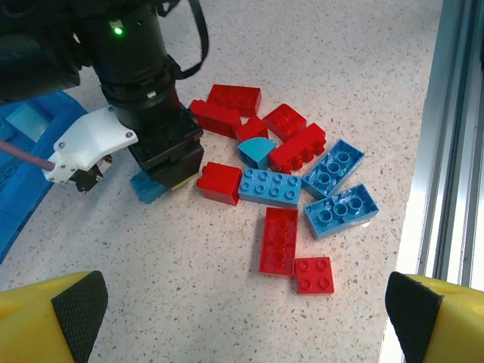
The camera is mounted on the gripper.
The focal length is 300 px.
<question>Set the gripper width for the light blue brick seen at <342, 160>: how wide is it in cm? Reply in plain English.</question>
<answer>A grasp on the light blue brick seen at <342, 160> requires a jaw opening of about 3 centimeters.</answer>
